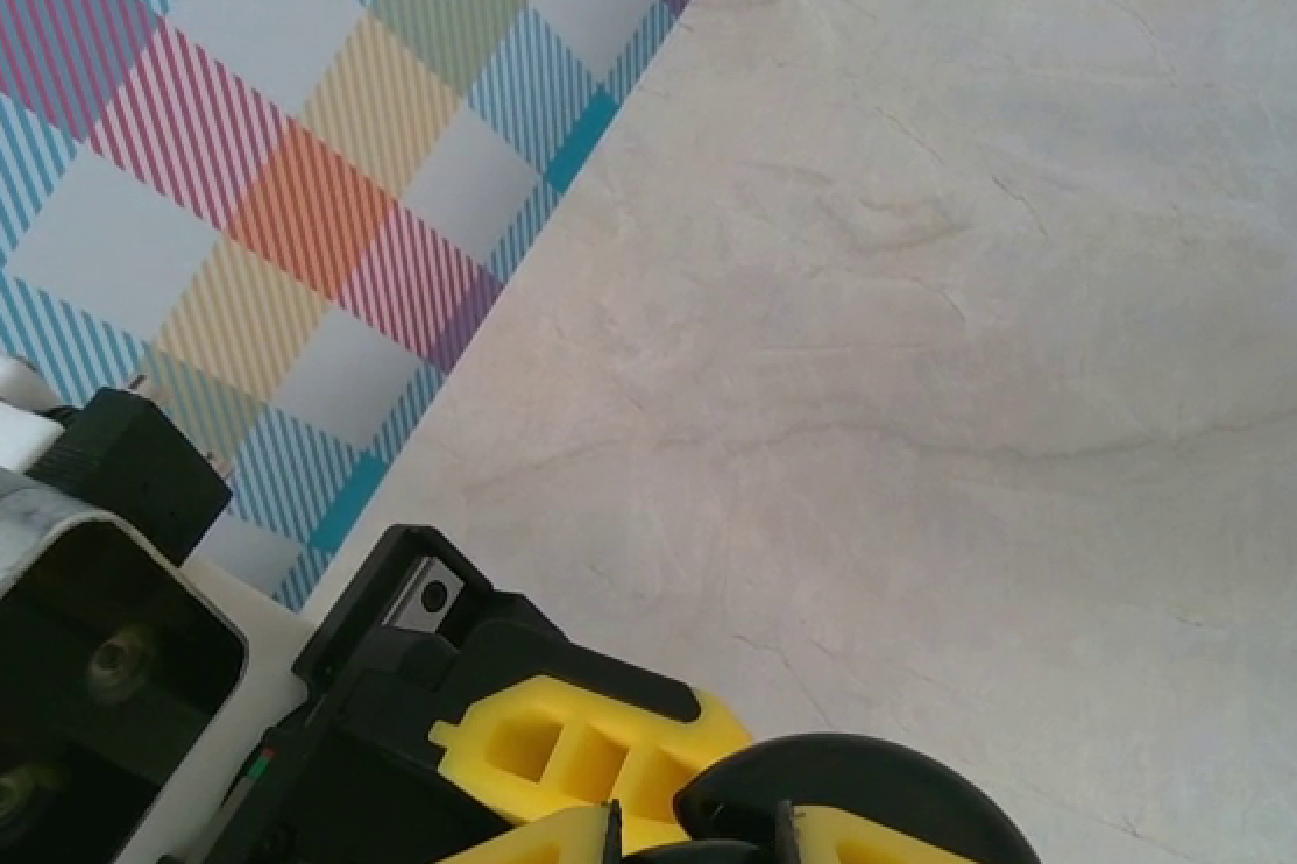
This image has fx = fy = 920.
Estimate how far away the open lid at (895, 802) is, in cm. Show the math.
Actual span ≈ 3.6 cm
Edges: (696, 775), (1012, 819)
Apparent span = √((1012 - 696)² + (819 - 775)²) = 319 px
Distance from the camera = focal length × actual span / apparent span = 920 × 3.6 / 319 = 10.4 cm
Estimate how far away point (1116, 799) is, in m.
0.332
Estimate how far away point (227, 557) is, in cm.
68.4
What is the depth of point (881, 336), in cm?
46.8
